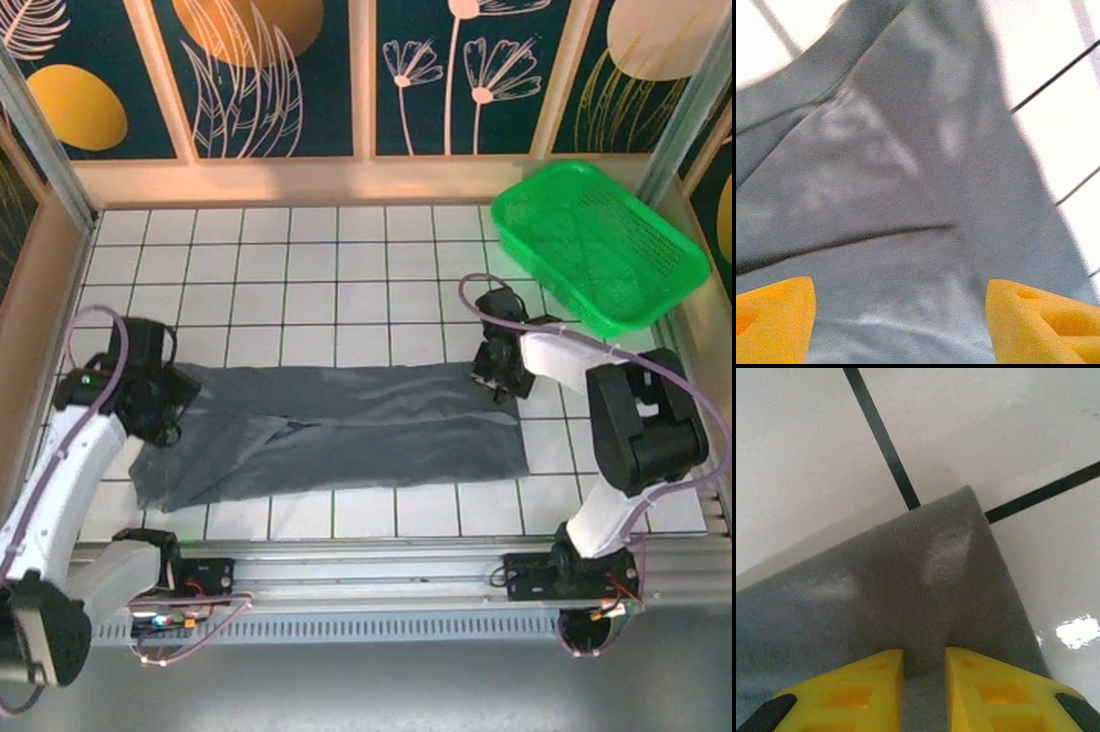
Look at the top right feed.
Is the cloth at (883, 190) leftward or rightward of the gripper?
Left

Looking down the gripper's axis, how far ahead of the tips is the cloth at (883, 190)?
119 millimeters

